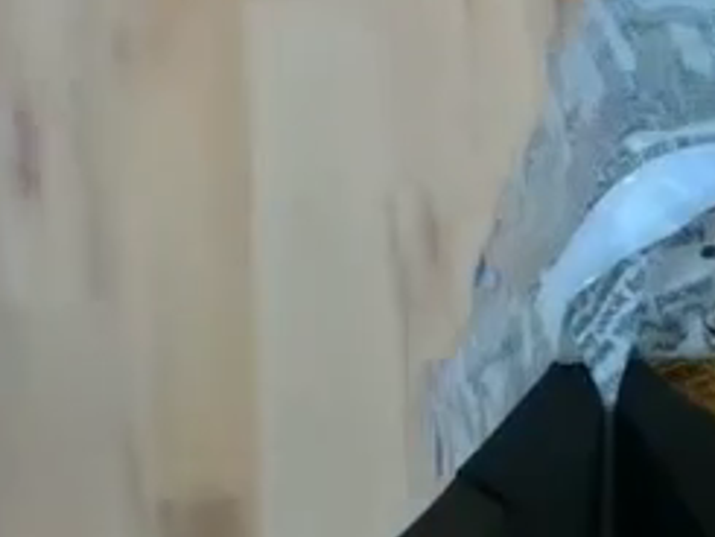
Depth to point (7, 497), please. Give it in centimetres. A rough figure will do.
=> 30 centimetres
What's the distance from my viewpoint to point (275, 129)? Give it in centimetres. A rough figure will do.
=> 28 centimetres
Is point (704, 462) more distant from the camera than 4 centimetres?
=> yes
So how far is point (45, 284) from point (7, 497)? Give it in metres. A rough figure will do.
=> 0.06 metres
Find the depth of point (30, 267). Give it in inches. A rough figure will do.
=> 12 inches
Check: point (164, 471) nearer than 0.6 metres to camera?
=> yes
